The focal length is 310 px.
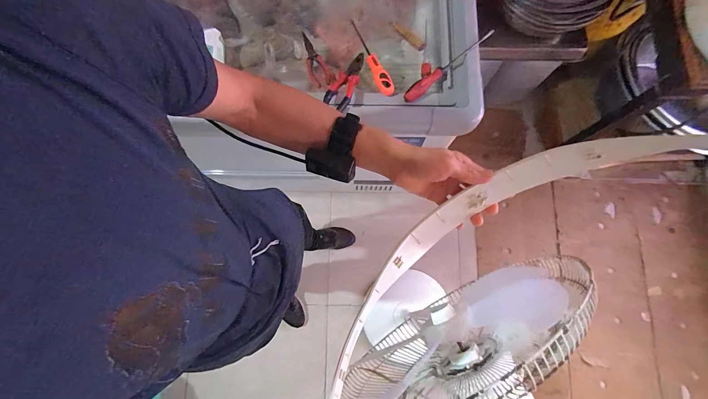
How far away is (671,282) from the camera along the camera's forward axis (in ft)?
4.300

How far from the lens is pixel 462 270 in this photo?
4.491 ft

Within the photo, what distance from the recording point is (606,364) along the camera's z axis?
1.279 m

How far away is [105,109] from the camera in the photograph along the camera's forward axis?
21.6 centimetres

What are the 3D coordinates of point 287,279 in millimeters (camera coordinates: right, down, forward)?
(-111, 134, 527)

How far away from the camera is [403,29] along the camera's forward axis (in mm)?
732

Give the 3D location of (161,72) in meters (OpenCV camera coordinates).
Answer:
(-0.162, -0.107, 0.264)

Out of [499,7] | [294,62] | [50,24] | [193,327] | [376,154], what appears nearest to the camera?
[50,24]

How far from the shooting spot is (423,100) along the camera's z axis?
0.723m

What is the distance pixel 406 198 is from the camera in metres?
1.367

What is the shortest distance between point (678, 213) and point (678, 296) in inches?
14.28

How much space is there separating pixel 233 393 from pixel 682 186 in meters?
2.149

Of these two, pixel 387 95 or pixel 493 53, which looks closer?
pixel 387 95

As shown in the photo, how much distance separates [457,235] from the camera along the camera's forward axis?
140.2 cm

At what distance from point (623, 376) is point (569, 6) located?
55.17 inches

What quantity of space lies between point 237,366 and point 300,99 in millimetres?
1266

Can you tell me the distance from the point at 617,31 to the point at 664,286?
1.063m

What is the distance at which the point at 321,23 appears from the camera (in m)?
1.014

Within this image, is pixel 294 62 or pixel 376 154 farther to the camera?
pixel 294 62

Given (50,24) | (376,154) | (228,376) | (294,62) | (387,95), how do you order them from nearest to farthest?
(50,24) → (376,154) → (387,95) → (294,62) → (228,376)

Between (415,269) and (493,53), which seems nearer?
(493,53)

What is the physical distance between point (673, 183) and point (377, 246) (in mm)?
1369

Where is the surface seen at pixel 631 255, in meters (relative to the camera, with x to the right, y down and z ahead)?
(1.194, 0.241, 1.352)
